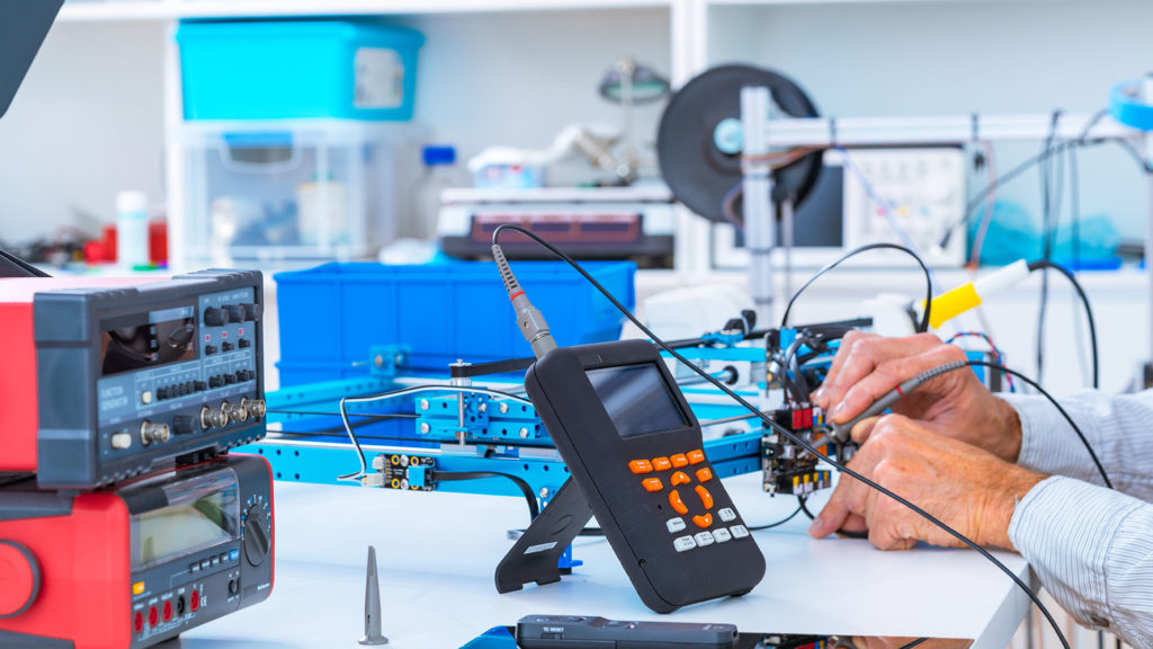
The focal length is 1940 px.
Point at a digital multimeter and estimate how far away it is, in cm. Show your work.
Location: (644, 472)
Opposite edges: (569, 348), (718, 595)
Span in the image = √((718 − 569)² + (595 − 348)²) = 288 px
Actual span ≈ 19.2 cm
Distance = focal length × actual span / span in the image = 1940 × 19.2 / 288 = 129.3 cm
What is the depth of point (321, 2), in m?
3.137
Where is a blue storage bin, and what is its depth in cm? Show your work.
Location: (435, 313)
Opposite edges: (279, 323), (632, 295)
Span in the image = √((632 − 279)² + (323 − 295)²) = 354 px
Actual span ≈ 31.2 cm
Distance = focal length × actual span / span in the image = 1940 × 31.2 / 354 = 171.0 cm
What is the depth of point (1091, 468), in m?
1.640
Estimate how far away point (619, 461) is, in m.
1.285
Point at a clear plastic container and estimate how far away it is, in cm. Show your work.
Location: (289, 189)
Opposite edges: (186, 201), (400, 180)
Span in the image = √((400 − 186)² + (201 − 180)²) = 215 px
Actual span ≈ 35.6 cm
Distance = focal length × actual span / span in the image = 1940 × 35.6 / 215 = 321.2 cm
